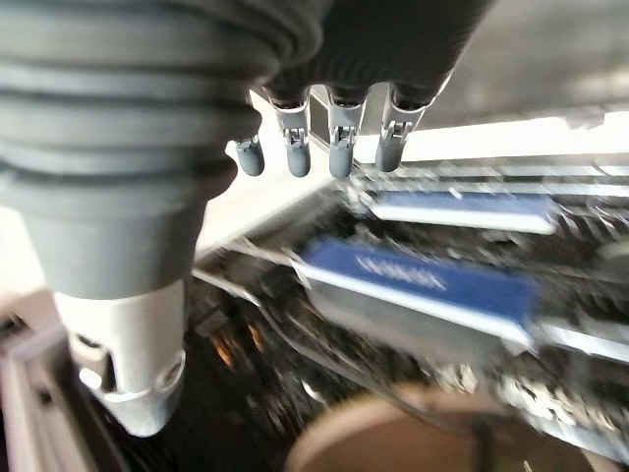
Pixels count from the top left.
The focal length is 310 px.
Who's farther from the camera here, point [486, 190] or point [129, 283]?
point [486, 190]
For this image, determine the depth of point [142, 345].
0.070 meters
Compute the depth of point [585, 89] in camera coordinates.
0.304 meters
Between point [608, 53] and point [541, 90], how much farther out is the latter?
0.056 meters
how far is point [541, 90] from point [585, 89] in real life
0.038 meters
